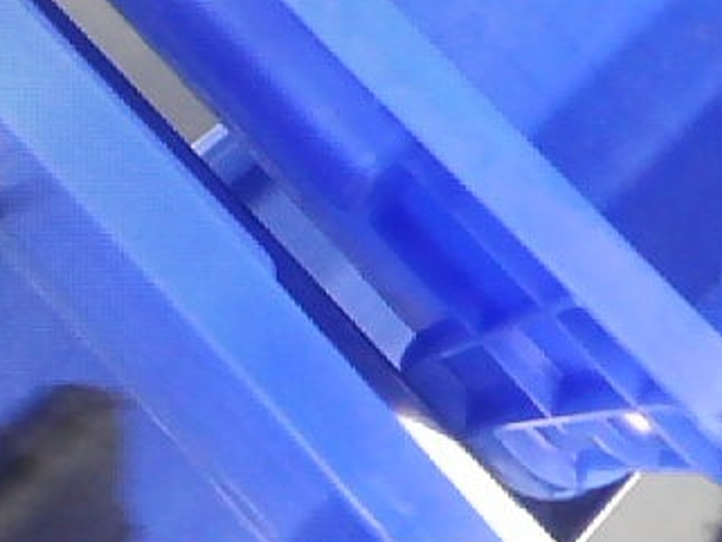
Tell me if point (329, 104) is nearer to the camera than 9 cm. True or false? false
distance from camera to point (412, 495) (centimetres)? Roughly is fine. 20 cm
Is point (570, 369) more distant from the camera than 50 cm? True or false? false
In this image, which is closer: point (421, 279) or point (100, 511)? point (100, 511)
